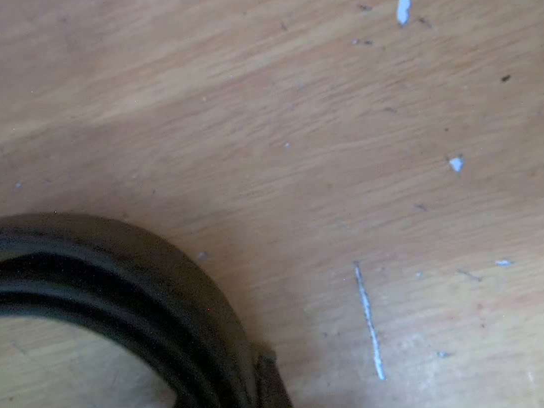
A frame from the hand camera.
(1) From where this photo was taken, how far away is the surface at 272,392?
Solution: Maybe 8.2 centimeters.
(2) Give me the direct distance from the surface at 174,150 to the surface at 106,28.
Solution: Straight line: 4.1 centimeters.
(3) Camera distance of the counter @ 411,100?
Solution: Close to 10.7 centimeters.
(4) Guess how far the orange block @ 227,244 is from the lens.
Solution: I can't spot any orange block.
